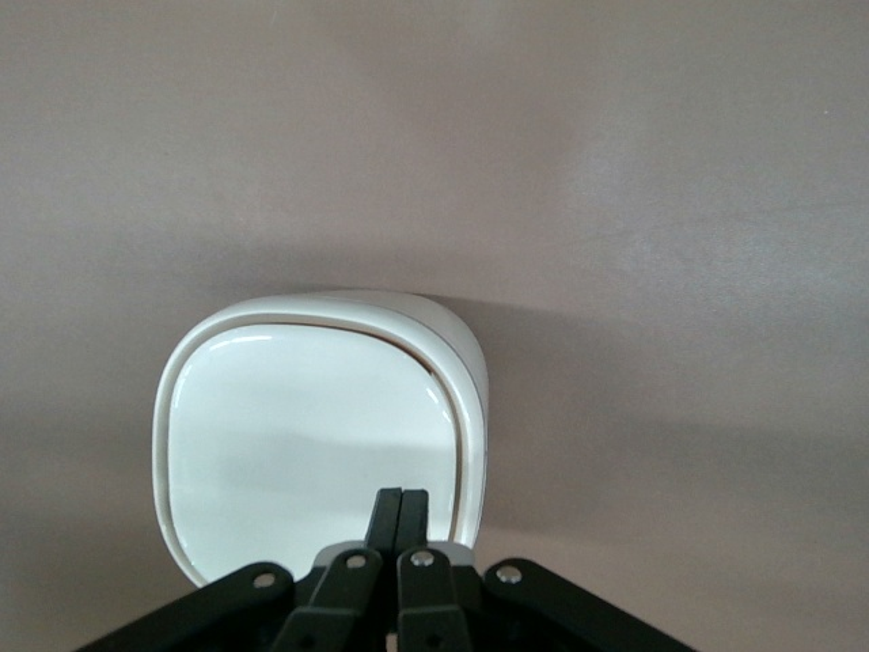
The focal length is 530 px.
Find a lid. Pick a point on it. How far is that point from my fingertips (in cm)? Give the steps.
Where the fingertips would meet: pixel (407, 506), depth ≈ 15.5 cm
Lid: pixel (293, 413), depth ≈ 19.3 cm
Forward = object depth - fingertip depth = 19.3 - 15.5 = 3.8 cm
Right of the fingertips ≈ -4.4 cm
Down from the fingertips ≈ -2.1 cm
Straight-line distance = √(forward² + right² + down²) = √(3.8² + (-4.4)² + (-2.1)²) = 6.2 cm
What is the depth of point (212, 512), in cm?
20.2
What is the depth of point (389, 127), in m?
0.311
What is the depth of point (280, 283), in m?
0.332
